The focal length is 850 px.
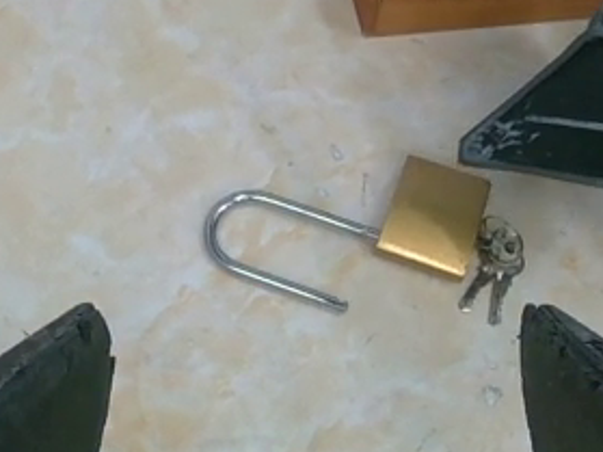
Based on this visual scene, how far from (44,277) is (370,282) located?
155 mm

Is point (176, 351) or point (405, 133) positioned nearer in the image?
point (176, 351)

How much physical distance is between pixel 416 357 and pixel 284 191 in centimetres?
10.7

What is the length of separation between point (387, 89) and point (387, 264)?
0.11 meters

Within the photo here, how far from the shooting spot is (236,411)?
1.236 feet

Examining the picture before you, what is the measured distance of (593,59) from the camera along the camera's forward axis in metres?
0.33

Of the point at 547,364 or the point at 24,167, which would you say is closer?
the point at 547,364

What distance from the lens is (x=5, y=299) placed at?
1.287 ft

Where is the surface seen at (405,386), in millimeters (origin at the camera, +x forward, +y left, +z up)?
(387, -48, -73)

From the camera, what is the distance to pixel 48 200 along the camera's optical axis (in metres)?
0.42

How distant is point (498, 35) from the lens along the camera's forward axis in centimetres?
48.6

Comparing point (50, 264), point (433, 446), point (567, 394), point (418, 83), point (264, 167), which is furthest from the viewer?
point (418, 83)

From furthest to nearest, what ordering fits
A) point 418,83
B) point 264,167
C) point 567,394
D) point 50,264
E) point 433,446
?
point 418,83 → point 264,167 → point 50,264 → point 433,446 → point 567,394

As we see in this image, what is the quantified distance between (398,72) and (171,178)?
14.0 cm

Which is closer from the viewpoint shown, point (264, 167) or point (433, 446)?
point (433, 446)

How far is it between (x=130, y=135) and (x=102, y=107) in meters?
0.02

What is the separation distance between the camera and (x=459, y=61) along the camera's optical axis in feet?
1.56

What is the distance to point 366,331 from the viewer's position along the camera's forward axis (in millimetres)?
398

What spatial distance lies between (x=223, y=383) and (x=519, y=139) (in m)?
0.17

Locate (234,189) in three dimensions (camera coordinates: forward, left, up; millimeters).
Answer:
(427, 34, 19)

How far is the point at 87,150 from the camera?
0.43 metres

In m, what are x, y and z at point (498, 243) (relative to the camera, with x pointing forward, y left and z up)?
(0.412, -0.096, -0.008)

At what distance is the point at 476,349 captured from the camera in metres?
0.40
